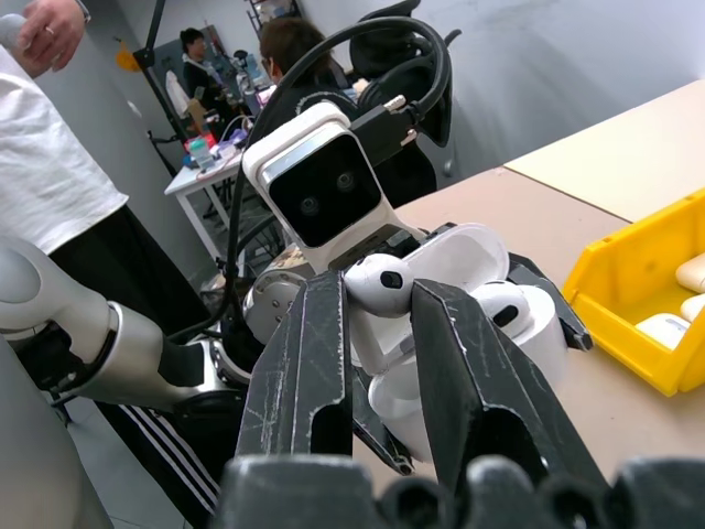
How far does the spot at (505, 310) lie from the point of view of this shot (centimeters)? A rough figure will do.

about 11 cm

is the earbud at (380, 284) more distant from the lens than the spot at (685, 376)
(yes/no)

no

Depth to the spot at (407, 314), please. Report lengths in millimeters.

about 114 mm

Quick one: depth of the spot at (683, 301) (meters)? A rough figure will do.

about 0.36 m

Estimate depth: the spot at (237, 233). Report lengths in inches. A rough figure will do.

about 10 in

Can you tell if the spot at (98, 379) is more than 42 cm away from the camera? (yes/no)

no

